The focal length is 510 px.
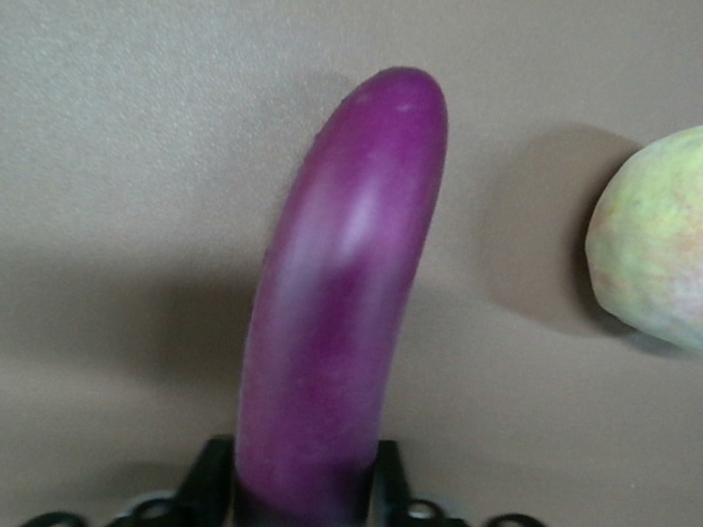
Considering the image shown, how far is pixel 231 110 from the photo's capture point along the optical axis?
0.142 meters

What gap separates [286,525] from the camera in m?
0.126

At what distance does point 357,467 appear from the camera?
0.129 metres

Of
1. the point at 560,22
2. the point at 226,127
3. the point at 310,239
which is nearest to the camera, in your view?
the point at 310,239

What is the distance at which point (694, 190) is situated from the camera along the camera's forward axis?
0.133 metres

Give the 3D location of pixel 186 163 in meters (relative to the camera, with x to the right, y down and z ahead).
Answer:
(-0.046, -0.028, 0.140)

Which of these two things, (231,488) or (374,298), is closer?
(374,298)

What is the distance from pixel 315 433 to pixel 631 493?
0.521 feet

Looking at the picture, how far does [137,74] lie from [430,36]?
0.085m

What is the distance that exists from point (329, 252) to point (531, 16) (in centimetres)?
10.9

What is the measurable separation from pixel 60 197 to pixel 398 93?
92 millimetres

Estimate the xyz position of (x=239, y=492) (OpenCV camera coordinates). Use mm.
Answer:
(-30, 61, 133)

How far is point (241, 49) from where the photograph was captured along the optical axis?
5.50 inches

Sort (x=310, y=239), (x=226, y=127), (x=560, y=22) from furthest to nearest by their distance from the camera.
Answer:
(x=560, y=22) → (x=226, y=127) → (x=310, y=239)

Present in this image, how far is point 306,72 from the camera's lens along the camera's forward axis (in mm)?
146

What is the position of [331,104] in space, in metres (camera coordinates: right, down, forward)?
(-0.006, -0.046, 0.149)

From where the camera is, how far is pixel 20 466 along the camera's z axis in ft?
0.460

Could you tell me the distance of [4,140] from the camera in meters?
0.127

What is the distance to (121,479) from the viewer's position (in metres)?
0.149

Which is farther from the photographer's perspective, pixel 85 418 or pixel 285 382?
pixel 85 418

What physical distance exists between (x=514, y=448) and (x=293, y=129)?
0.138m

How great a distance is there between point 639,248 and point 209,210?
121 mm
